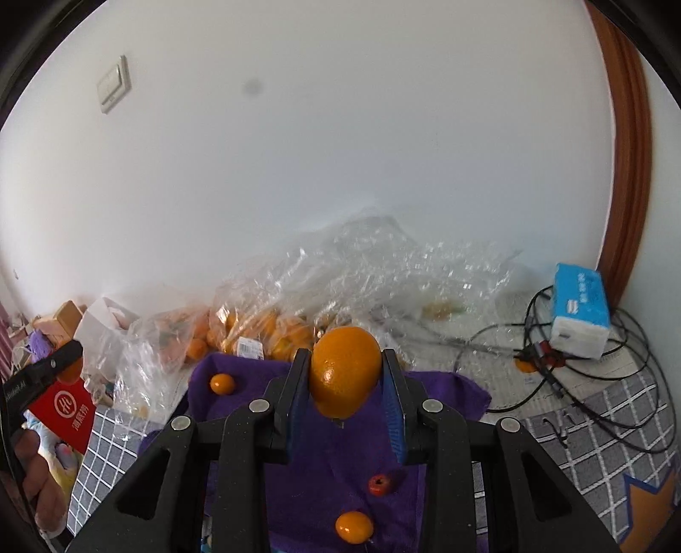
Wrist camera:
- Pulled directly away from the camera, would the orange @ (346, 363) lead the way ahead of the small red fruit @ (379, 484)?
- No
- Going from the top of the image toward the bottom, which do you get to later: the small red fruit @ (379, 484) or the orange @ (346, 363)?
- The small red fruit
